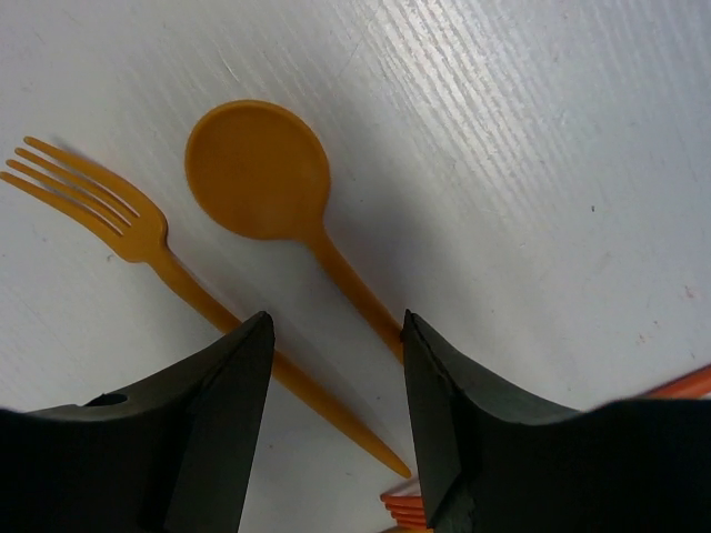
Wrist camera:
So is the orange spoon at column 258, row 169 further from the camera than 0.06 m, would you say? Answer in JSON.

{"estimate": true}

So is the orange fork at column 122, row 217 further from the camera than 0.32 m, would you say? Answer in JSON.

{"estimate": false}

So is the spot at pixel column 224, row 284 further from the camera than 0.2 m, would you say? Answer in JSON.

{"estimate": false}

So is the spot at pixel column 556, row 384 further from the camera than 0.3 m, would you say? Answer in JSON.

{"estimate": false}

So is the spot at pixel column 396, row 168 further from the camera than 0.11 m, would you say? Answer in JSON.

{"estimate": true}

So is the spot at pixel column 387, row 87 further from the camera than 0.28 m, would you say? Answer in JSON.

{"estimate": false}

